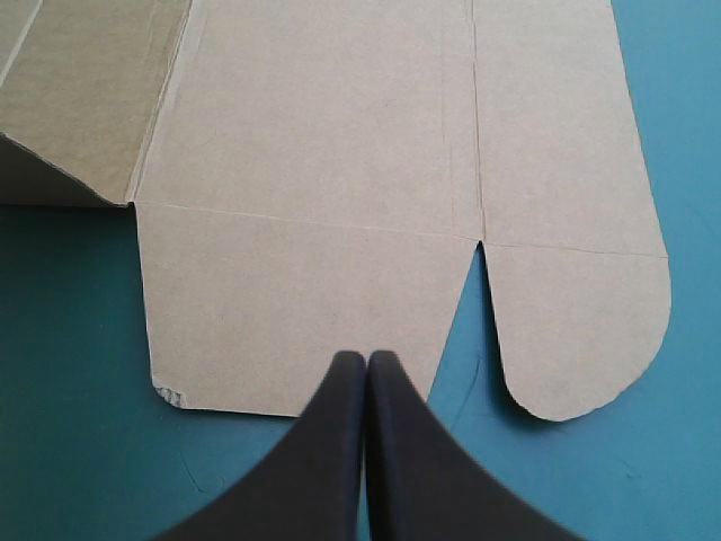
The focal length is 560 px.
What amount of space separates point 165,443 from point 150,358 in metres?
0.038

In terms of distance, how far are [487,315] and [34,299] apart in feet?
0.723

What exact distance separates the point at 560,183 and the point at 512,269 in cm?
6.6

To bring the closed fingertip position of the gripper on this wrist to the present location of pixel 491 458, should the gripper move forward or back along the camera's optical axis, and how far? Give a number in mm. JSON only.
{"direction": "forward", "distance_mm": 126}

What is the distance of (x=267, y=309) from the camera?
0.271 metres

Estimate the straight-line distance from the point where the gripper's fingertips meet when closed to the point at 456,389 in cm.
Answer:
15.1

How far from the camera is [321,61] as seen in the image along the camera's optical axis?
13.77 inches

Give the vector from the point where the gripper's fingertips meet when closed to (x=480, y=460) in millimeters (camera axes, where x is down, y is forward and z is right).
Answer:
(63, 126, 52)

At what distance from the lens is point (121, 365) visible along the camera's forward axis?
0.257m

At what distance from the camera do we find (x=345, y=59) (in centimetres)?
35.2

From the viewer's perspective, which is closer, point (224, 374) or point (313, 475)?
point (313, 475)

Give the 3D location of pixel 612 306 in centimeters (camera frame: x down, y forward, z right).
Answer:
(3.1, 28.5, 12.9)

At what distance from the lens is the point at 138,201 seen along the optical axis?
0.964 ft

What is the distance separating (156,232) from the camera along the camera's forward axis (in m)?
0.286

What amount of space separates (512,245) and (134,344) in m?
0.196

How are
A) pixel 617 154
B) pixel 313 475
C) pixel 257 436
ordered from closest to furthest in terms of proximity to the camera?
pixel 313 475
pixel 257 436
pixel 617 154

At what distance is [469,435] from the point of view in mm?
252

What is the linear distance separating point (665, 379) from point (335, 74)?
0.809 feet

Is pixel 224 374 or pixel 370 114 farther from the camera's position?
pixel 370 114

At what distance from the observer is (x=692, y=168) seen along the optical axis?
0.330 meters

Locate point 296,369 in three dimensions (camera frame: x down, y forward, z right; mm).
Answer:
(58, 259, -29)

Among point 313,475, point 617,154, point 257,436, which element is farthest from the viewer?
point 617,154

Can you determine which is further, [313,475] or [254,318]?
[254,318]

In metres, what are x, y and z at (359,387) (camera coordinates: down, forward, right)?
(0.026, 0.100, 0.000)

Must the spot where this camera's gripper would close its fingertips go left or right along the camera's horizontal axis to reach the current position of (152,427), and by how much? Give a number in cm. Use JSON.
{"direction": "left", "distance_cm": 9.2}

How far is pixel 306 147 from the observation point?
31.8 centimetres

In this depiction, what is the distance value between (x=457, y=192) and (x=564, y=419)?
0.421 feet
